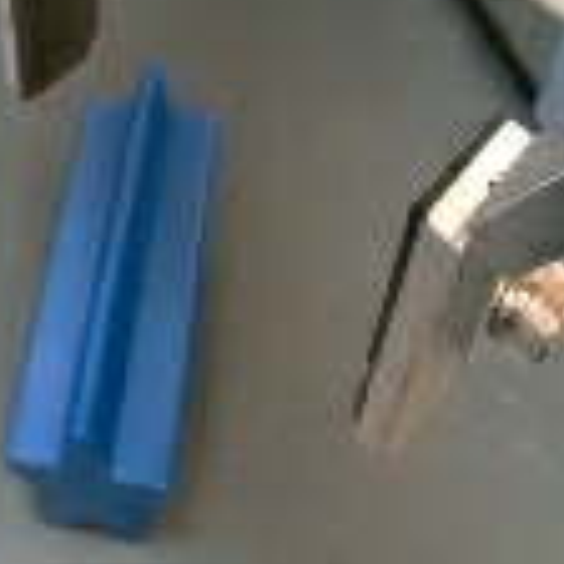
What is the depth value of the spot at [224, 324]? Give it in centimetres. 24.8 cm.
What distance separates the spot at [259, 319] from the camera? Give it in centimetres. 25.1 cm.
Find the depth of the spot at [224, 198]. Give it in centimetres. 27.3 cm.
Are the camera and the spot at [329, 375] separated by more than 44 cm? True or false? False.
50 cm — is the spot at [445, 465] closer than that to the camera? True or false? True.
